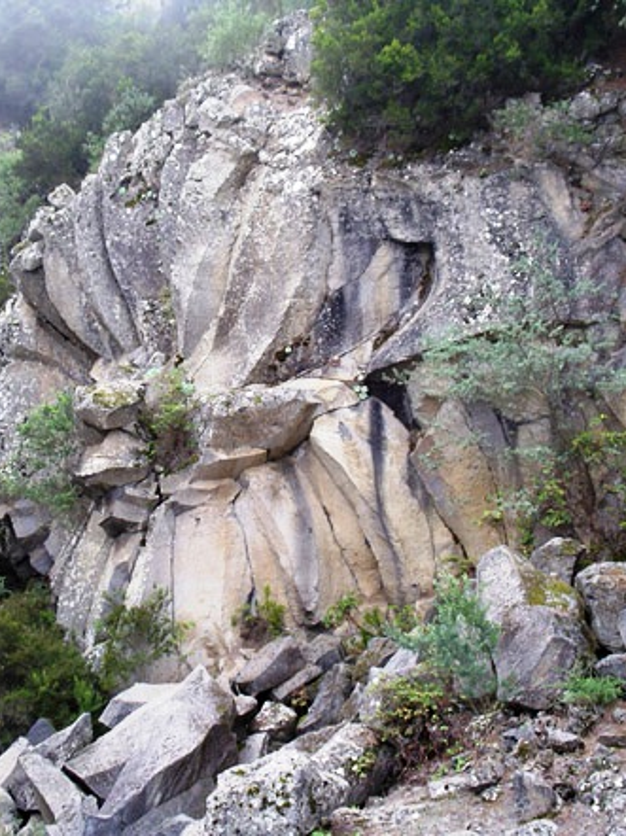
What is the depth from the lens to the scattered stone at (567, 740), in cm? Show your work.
Opposite edges: (546, 733), (584, 746)
Real span parallel to the image plane ≈ 33.2 cm
Apparent span = √((584 − 546)² + (746 − 733)²) = 40 px
Focal length ≈ 1040 px
Distance from the camera = focal length × real span / apparent span = 1040 × 33.2 / 40 = 863.2 cm
